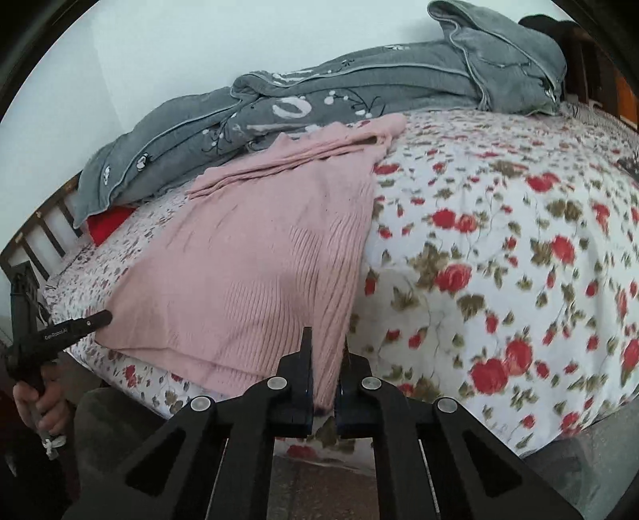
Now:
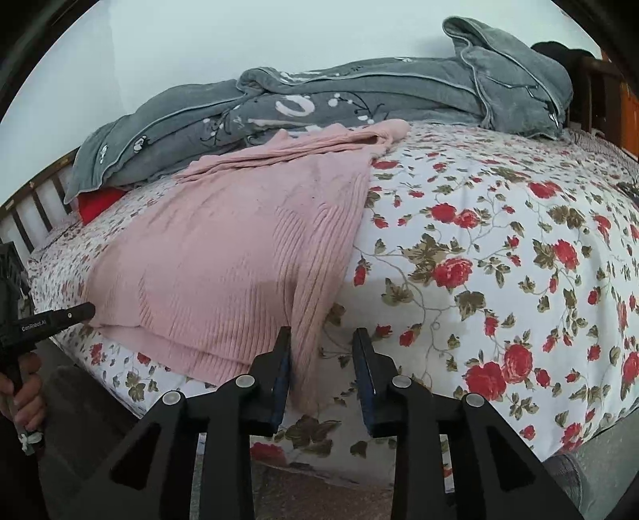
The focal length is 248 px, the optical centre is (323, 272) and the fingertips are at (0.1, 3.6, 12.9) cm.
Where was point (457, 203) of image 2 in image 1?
[457, 207]
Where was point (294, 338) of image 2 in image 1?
[316, 349]
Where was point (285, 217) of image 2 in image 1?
[298, 231]
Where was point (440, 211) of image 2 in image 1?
[440, 217]
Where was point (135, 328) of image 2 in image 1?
[164, 349]
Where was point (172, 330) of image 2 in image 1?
[198, 349]
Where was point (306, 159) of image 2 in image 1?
[310, 167]
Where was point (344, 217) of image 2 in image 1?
[353, 232]
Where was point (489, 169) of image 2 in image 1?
[486, 166]
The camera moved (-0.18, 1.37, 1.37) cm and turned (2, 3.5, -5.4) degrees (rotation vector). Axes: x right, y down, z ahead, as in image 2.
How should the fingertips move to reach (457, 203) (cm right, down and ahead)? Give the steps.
In image 1: (457, 207)
Lens distortion: too large to triangulate
Depth by eye: about 14.0 cm
Right of the camera: about 8.8 cm
Down from the camera: about -4.6 cm
Offset = (right, down, depth) - fingertips = (8.8, -4.6, 14.0) - (0.1, 3.6, 12.9) = (8.7, -8.2, 1.1) cm
Would the fingertips close on that exact spot? no
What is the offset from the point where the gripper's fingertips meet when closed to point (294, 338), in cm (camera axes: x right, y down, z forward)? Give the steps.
In image 1: (316, 349)
Lens distortion: too large to triangulate
Depth by eye: about 10.5 cm
Right of the camera = (x - centre x) * depth / focal length = (294 - 323) * 10.5 / 248 = -1.2 cm
Down from the camera = (y - centre y) * depth / focal length = (338 - 272) * 10.5 / 248 = 2.8 cm
Offset = (right, down, depth) - fingertips = (-1.2, 2.8, 10.5) - (0.1, 3.6, 12.9) = (-1.3, -0.8, -2.4) cm
Would the fingertips close on that exact spot? maybe
